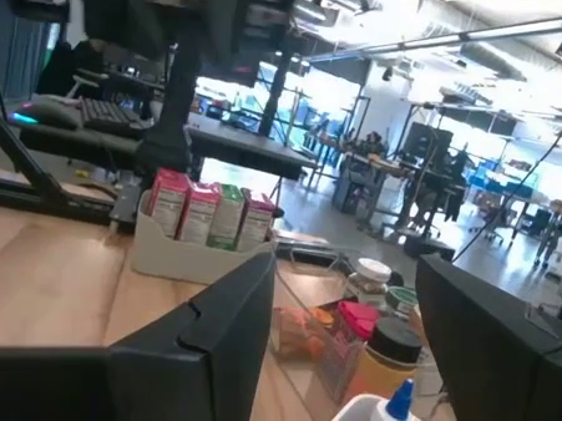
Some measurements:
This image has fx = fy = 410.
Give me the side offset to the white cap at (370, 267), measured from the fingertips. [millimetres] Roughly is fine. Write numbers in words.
fifty-eight millimetres to the right
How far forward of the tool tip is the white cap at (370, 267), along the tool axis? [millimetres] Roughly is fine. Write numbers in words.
three hundred fifty-six millimetres
